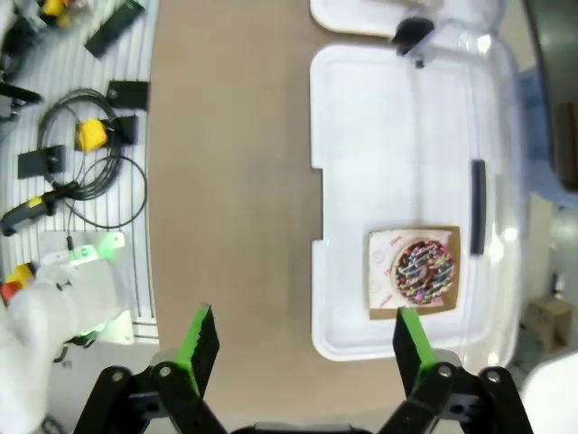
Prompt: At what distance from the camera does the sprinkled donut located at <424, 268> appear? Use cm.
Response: 43 centimeters

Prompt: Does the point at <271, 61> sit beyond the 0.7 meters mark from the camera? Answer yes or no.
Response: no

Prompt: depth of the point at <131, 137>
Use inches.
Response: 22 inches

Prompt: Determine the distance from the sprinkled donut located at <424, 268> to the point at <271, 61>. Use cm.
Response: 37 centimeters

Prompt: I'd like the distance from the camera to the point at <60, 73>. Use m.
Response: 0.56 meters

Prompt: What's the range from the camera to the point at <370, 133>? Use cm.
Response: 45 centimeters

